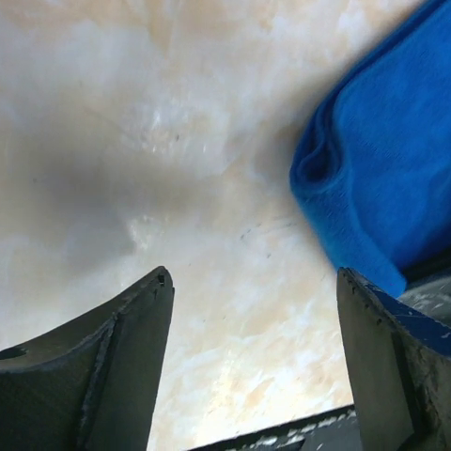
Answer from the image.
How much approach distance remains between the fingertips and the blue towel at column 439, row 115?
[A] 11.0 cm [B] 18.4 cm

A

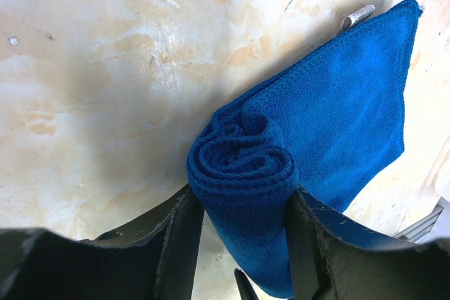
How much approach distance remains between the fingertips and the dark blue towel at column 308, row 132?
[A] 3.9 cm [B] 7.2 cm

A

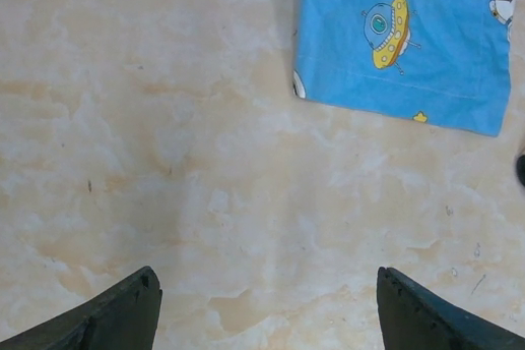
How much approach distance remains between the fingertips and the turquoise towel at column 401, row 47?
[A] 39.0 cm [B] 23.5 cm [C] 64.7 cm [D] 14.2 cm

B

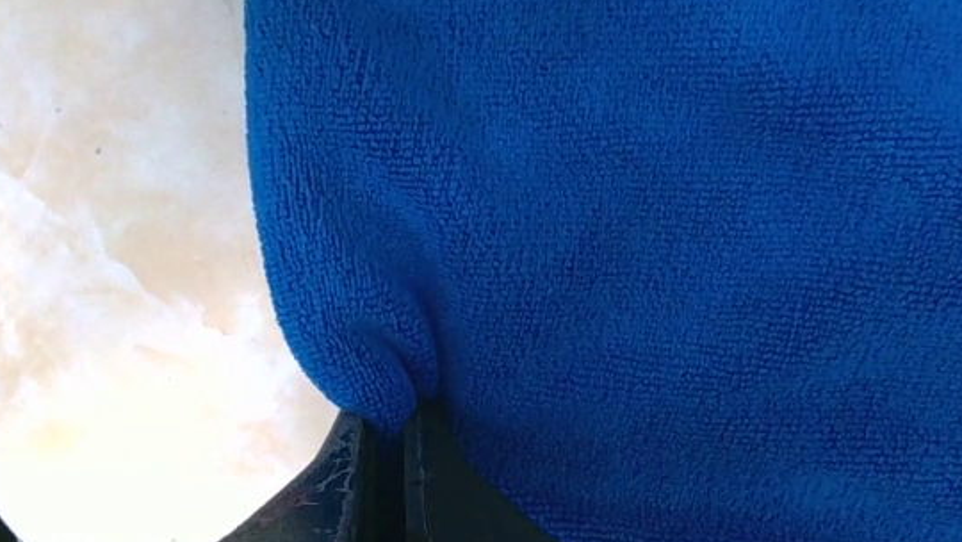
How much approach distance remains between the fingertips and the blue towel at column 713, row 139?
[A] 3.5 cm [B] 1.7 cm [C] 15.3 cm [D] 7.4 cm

B

